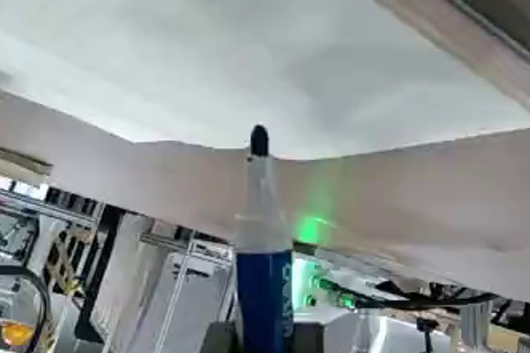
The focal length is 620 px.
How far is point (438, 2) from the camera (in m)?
0.125
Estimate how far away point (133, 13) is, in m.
0.158
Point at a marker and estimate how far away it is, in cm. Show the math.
Position in the image: (264, 235)
Edges: (235, 250), (291, 250)
Size in pixels = 291 - 235 = 56 px
Real size ≈ 1.3 cm
Depth = focal length · real size / size in pixels = 620 · 1.3 / 56 = 14.4 cm
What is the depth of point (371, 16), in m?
0.128
